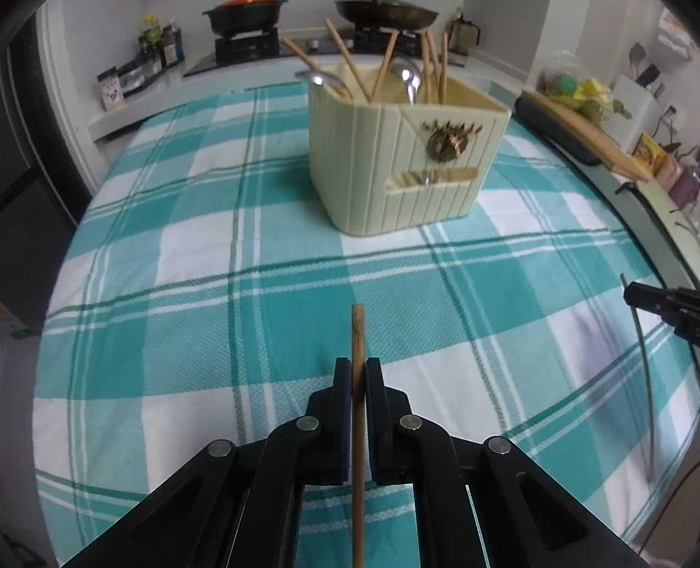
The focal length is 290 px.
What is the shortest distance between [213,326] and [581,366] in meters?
0.31

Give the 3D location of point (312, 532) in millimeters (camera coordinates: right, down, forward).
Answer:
(-23, 145, 119)

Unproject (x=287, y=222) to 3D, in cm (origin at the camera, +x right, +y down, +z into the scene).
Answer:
(-5.7, -5.6, 25.3)

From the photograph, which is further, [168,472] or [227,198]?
[227,198]

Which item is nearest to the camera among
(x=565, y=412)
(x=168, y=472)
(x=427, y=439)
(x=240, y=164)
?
(x=427, y=439)

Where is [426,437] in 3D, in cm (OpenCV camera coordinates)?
(2.0, 4.0, 6.6)

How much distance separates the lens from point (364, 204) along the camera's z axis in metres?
0.22

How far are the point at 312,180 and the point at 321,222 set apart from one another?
0.06 m

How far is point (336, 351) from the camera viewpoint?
18.8cm

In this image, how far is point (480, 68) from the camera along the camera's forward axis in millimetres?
637

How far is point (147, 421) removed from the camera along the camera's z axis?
0.478 ft

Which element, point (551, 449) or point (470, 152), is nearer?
point (551, 449)

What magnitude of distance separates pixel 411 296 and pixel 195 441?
188 mm

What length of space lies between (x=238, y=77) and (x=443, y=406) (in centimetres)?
64.4

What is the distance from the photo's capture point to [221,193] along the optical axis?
27.6 cm

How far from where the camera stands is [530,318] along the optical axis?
21.0 cm

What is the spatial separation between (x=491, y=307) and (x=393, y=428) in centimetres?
17.8

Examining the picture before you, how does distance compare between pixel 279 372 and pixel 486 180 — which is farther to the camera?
pixel 486 180

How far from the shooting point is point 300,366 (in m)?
0.18

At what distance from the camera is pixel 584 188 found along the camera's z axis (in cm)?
36.8

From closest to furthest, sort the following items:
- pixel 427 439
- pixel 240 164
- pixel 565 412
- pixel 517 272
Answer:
1. pixel 427 439
2. pixel 565 412
3. pixel 517 272
4. pixel 240 164

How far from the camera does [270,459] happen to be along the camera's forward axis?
0.06 metres

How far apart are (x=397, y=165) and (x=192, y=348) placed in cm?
19.8
